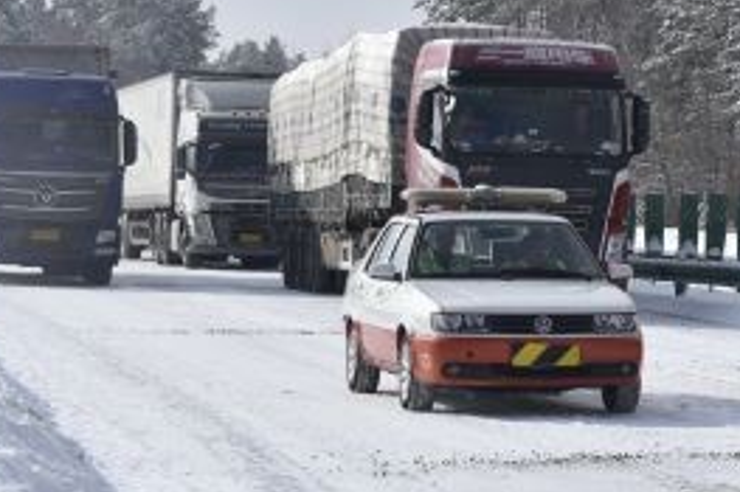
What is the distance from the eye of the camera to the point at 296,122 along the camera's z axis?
129 ft

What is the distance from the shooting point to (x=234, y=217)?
44.9 metres

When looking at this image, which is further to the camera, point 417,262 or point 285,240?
point 285,240

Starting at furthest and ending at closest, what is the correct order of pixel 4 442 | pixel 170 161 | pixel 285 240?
pixel 170 161 → pixel 285 240 → pixel 4 442

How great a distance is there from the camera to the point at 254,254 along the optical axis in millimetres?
44697

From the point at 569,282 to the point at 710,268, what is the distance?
54.7 ft

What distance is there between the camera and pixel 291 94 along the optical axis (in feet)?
131

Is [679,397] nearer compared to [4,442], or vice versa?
[4,442]

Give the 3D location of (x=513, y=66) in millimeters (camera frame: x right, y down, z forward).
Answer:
(1702, -2139, 28642)

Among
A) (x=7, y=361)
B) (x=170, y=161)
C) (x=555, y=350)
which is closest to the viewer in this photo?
(x=555, y=350)

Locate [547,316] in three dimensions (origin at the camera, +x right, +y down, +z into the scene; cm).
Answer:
(121, 48, 1650)

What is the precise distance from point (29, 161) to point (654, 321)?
12.5 meters

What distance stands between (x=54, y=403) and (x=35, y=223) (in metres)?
21.0

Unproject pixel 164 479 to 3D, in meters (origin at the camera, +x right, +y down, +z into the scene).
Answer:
(-1.06, 1.21, 12.63)

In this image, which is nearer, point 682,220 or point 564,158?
point 564,158

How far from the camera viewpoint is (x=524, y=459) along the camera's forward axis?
13.8 m

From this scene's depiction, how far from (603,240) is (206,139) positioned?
1763 centimetres

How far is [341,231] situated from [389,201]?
3.09 meters

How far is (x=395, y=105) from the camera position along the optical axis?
31510mm

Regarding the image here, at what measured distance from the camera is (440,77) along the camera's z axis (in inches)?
1143

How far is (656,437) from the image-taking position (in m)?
15.1

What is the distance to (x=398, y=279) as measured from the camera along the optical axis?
17568 millimetres

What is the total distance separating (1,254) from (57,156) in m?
1.77
